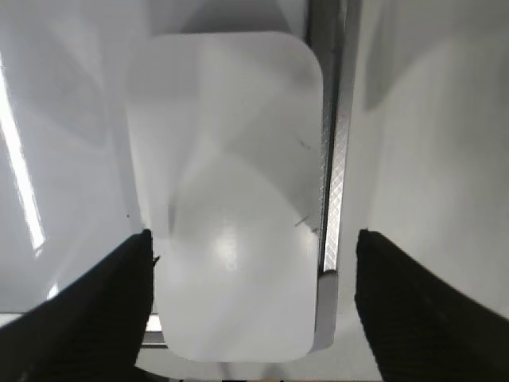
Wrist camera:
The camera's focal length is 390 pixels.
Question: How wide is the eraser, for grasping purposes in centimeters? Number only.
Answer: 7.0

